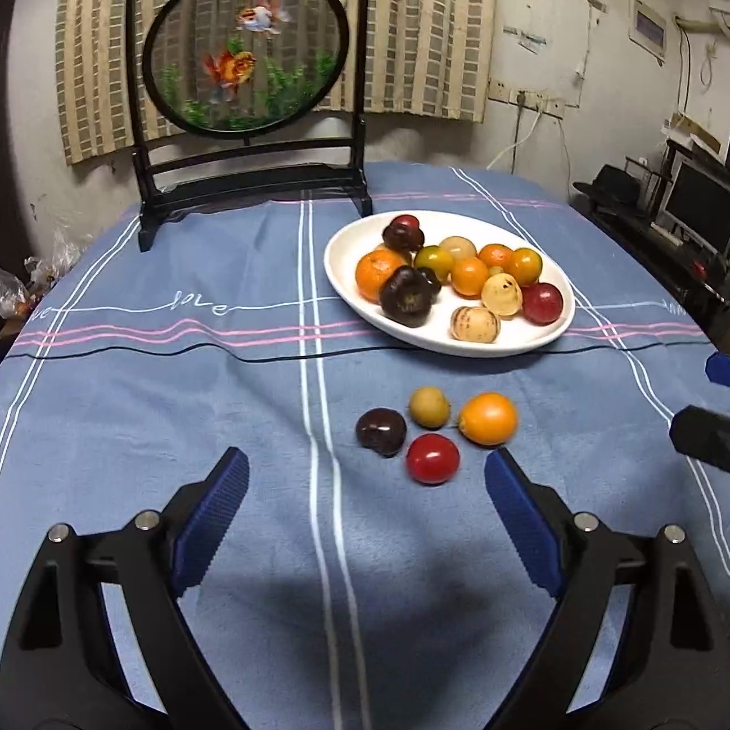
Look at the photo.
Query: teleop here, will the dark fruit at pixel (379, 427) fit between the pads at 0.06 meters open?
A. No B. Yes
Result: B. Yes
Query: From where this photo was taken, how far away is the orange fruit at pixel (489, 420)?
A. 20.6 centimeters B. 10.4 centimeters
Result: A. 20.6 centimeters
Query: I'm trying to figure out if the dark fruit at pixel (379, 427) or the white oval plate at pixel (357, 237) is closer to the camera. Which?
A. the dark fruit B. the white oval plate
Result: A. the dark fruit
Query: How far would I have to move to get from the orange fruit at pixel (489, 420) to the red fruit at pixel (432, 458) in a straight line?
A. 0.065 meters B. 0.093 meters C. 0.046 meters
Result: C. 0.046 meters
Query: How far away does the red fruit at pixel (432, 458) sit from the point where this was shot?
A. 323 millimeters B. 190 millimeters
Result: B. 190 millimeters
